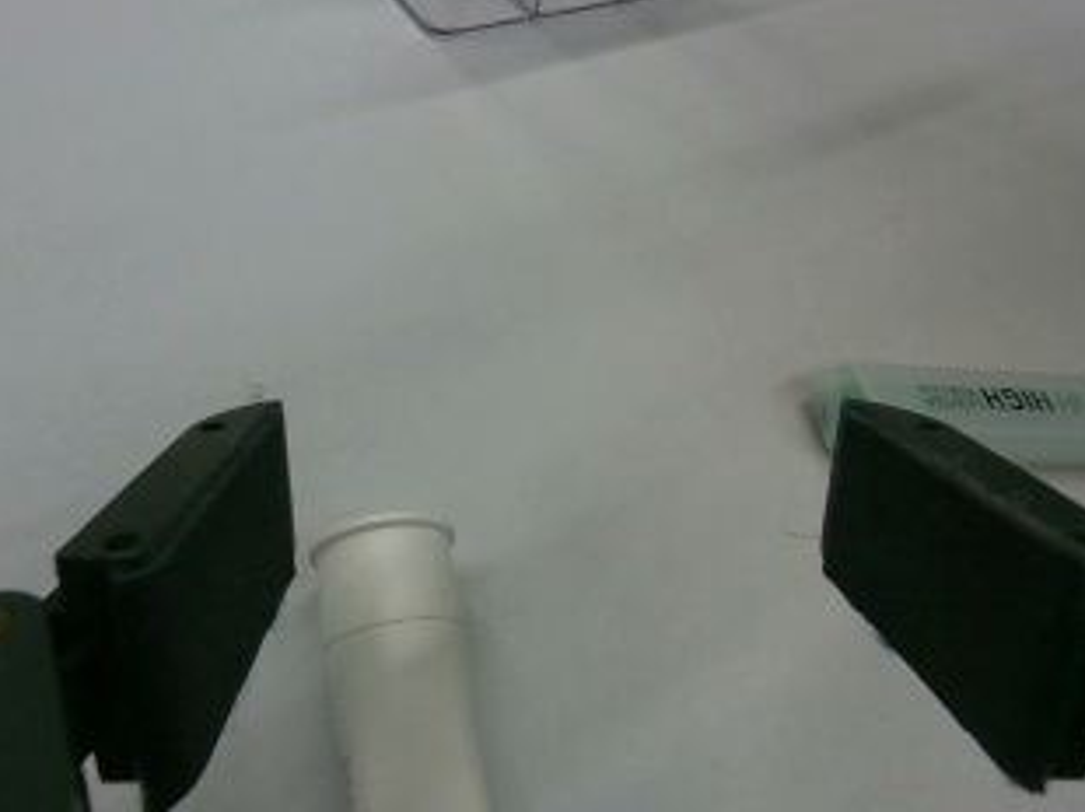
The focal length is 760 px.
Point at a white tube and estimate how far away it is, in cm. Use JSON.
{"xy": [400, 645], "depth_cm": 12.0}
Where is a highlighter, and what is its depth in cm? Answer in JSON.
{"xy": [1016, 411], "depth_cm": 18.1}
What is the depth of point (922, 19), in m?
0.33
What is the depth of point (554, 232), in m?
0.21
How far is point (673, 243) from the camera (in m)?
0.22
